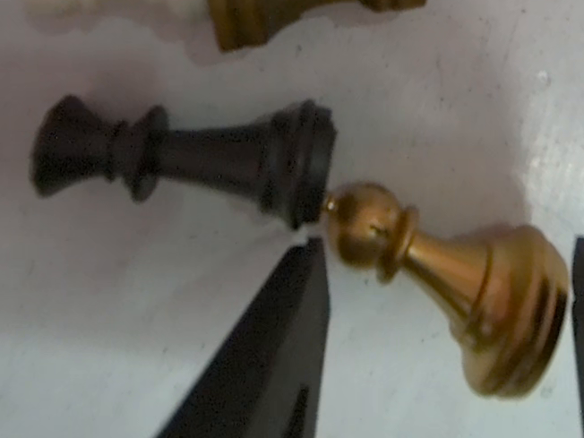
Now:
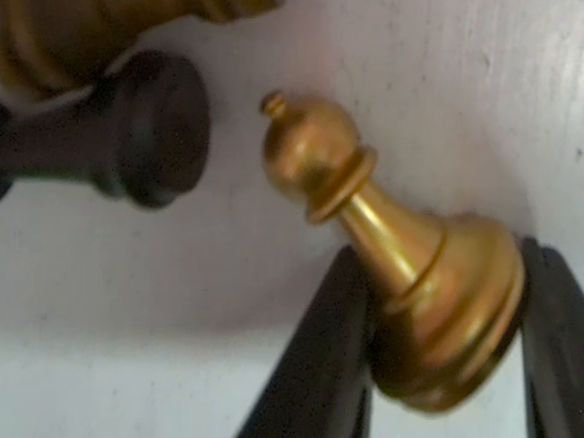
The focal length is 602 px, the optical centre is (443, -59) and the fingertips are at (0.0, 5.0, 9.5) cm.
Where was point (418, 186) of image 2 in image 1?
[475, 181]
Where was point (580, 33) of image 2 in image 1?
out of view
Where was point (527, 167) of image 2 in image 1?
[562, 175]
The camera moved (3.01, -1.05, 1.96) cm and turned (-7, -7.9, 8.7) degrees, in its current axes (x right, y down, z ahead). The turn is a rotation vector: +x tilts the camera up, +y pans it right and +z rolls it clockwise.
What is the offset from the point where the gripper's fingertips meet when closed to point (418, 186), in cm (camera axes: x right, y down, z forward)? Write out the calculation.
In image 1: (475, 181)
Lens distortion: small
Corrected for the turn = (475, 181) rotated by (7, 7.9, -8.7) degrees = (586, 90)
Disparity in x = 586 - 418 = 168 px
Pixels from centre = 586 - 443 = 143 px
Depth = (focal length × move right - pixels from centre × move ahead) / disparity = (602 × 3.01 - 143 × 1.96) / 168 = (1812.02 - 280.28) / 168 = 1531.74 / 168 = 9.1 cm
Right of the camera ≈ -0.4 cm
Down from the camera ≈ 3.5 cm
Offset = (right, down, depth) - fingertips = (-0.4, 3.5, 9.1) - (0.0, 5.0, 9.5) = (-0.4, -1.5, -0.4) cm
Is that point where the fingertips would close? maybe
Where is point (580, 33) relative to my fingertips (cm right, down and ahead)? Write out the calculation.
In image 1: out of view, so can't triangulate
Depth ≈ 8.8 cm
Right of the camera = (x - centre x) × depth / focal length = (580 - 443) × 8.8 / 602 = 2.0 cm
Down from the camera = (y - centre y) × depth / focal length = (33 - (-59)) × 8.8 / 602 = 1.3 cm
Offset = (right, down, depth) - fingertips = (2.0, 1.3, 8.8) - (0.0, 5.0, 9.5) = (2.0, -3.7, -0.7) cm
Is that point where the fingertips would close? no
